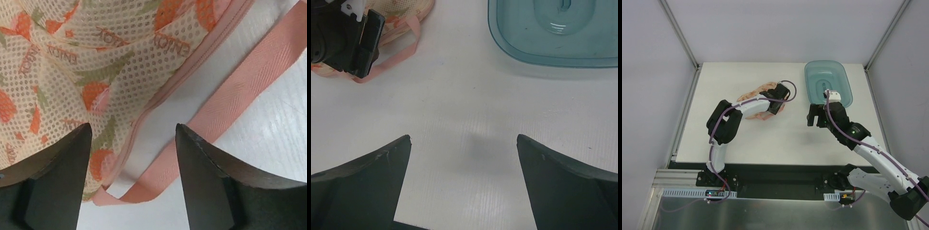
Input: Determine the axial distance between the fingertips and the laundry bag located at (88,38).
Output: 2.7 centimeters
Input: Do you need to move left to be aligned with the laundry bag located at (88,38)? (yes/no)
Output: Yes
